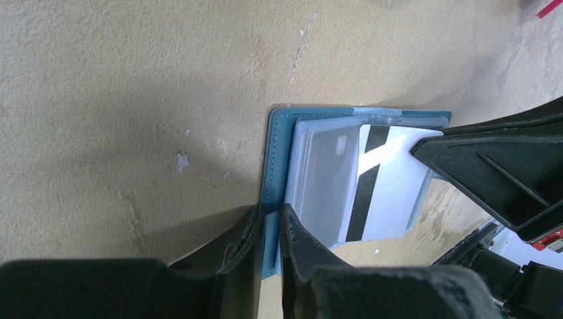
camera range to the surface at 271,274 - 17.5 cm
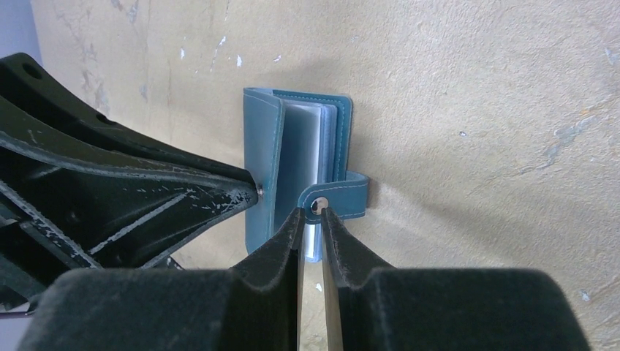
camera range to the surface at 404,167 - 16.0 cm
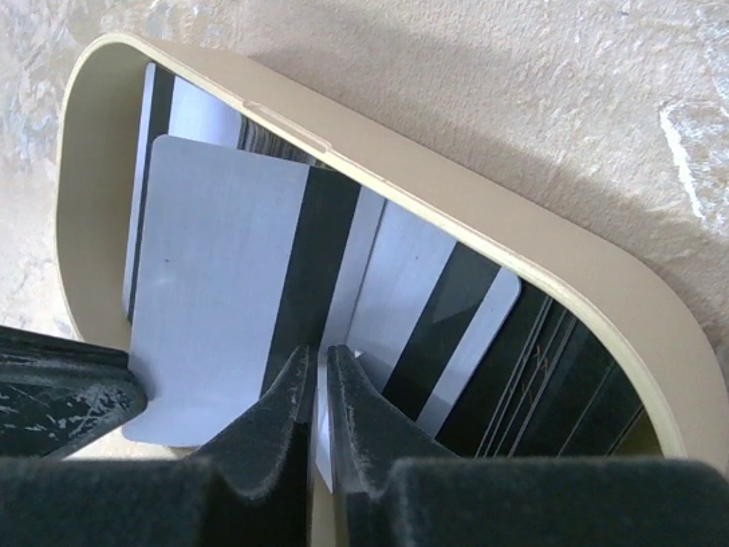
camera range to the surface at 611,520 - 3.2 cm
